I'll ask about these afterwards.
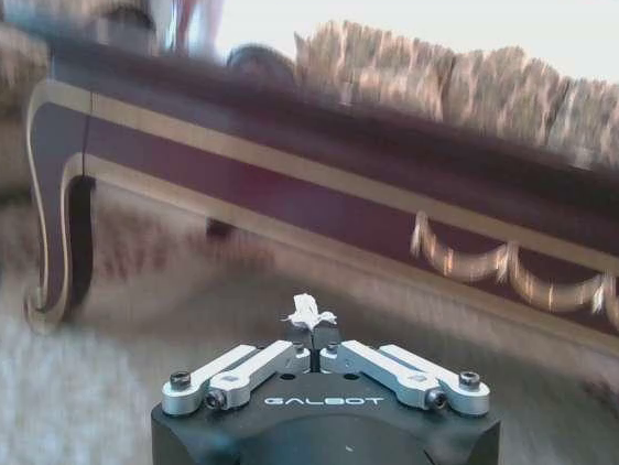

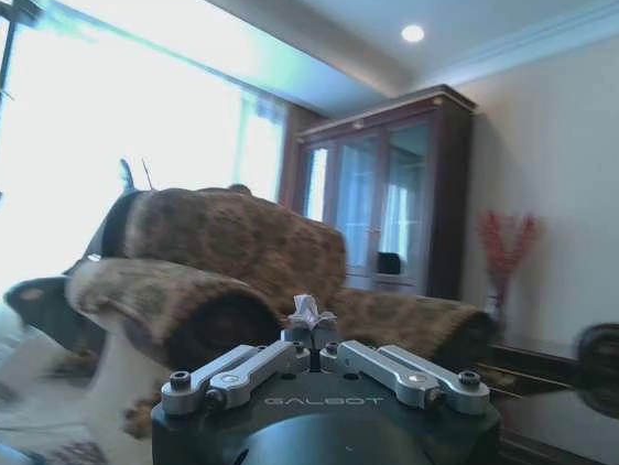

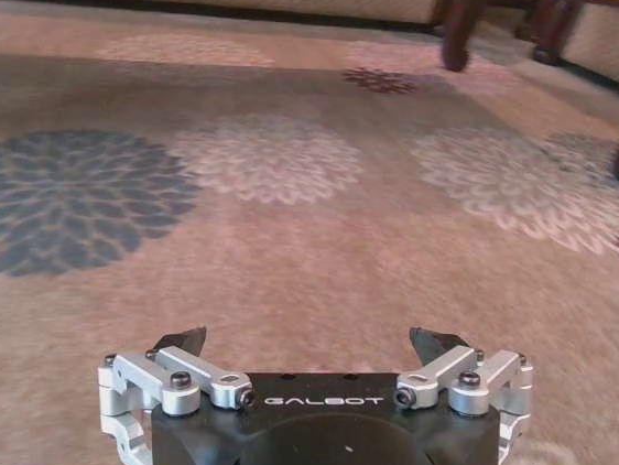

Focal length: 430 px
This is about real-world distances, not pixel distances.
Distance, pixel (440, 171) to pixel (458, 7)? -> 79.4cm
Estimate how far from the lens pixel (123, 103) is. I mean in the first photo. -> 56.4cm
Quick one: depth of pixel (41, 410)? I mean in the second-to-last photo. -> 165.0cm
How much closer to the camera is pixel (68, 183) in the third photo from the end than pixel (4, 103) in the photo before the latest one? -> 196.0cm
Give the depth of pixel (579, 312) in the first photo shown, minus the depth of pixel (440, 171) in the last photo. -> -32.9cm
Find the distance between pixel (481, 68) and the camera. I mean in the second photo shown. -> 305.8cm
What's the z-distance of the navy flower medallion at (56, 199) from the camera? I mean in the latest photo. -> 58.5cm
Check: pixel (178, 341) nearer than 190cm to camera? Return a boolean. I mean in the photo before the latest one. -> true
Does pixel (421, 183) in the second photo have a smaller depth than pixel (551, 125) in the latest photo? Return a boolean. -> false
